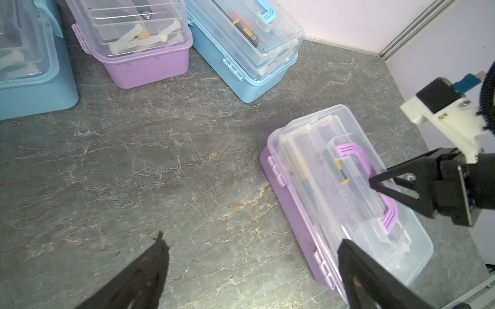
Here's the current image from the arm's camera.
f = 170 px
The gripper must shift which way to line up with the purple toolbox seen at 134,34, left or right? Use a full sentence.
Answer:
Aligning the TCP with the purple toolbox seen at 134,34 requires a shift to the left.
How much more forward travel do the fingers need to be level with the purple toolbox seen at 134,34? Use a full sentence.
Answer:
Only counting the approach direction, the purple toolbox seen at 134,34 is forward of the fingertip plane by 24.0 centimeters.
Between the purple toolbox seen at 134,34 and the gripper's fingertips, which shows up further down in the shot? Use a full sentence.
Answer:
The gripper's fingertips are further down in the shot.
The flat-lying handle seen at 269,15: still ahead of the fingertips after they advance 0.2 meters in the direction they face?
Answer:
yes
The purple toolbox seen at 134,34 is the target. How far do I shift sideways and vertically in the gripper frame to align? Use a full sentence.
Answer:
The alignment correction needed for the purple toolbox seen at 134,34 in the tool frame is 16.8 centimeters to the left and 11.8 centimeters up.
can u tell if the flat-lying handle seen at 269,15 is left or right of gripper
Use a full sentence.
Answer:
In the photo, the flat-lying handle seen at 269,15 is found to the right of the gripper.
